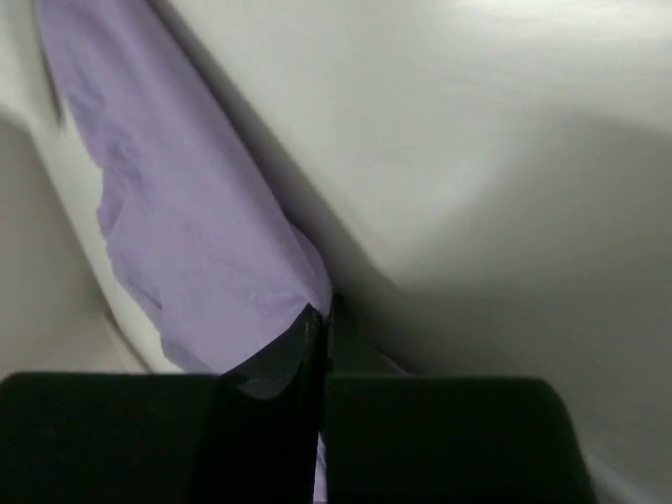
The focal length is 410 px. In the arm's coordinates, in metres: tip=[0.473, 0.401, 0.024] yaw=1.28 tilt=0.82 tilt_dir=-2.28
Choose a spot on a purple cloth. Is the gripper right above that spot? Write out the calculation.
Purple cloth: at (201, 232)
Going straight down, the gripper lands at: (329, 301)
Error right in the picture ~ -0.067 m
Error up in the picture ~ 0.007 m
Picture right, in the arm's axes = (cos(yaw), sin(yaw)) = (cos(1.28), sin(1.28)) = (0.287, 0.958)
Picture up, in the arm's axes = (-sin(yaw), cos(yaw)) = (-0.958, 0.287)
Move = error right * picture right + error up * picture up = -0.067 * (0.287, 0.958) + 0.007 * (-0.958, 0.287) = (-0.026, -0.062) m
Goal = tip + move = (0.473, 0.401) + (-0.026, -0.062) = (0.447, 0.339) m
Length of the move = sqrt((-0.026)**2 + (-0.062)**2) = 0.067 m
Lined up (within 0.02 m)? 0.067 >= 0.02, so no
